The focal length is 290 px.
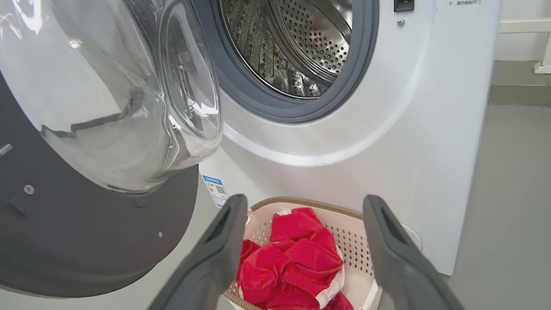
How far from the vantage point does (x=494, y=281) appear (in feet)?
1.56

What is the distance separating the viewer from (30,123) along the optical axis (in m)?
0.22

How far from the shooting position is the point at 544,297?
1.424 ft

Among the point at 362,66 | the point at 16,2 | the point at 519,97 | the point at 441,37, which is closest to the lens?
the point at 16,2

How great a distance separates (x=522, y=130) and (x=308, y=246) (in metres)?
0.77

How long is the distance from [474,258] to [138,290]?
27.13 inches

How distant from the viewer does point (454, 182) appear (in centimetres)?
38.3

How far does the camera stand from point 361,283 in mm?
516

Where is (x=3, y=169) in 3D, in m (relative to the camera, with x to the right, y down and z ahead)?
(-0.178, 0.009, 0.199)

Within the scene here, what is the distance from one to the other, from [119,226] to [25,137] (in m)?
0.11

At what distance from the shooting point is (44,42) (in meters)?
0.22

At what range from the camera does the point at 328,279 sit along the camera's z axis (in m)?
0.45

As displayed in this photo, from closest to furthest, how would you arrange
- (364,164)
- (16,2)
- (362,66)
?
(16,2) < (362,66) < (364,164)

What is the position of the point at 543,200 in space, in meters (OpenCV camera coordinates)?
(0.576, 0.098, 0.586)

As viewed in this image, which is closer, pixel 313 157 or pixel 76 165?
pixel 76 165

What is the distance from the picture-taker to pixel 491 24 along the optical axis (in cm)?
26.9

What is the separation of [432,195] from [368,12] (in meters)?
0.27

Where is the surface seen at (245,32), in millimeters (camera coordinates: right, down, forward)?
(-69, -285, 688)

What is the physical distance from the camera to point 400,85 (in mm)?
367

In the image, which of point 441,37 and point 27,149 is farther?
point 441,37

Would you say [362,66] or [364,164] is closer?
[362,66]

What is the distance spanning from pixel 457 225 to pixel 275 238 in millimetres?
308

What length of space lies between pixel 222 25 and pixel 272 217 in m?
0.38
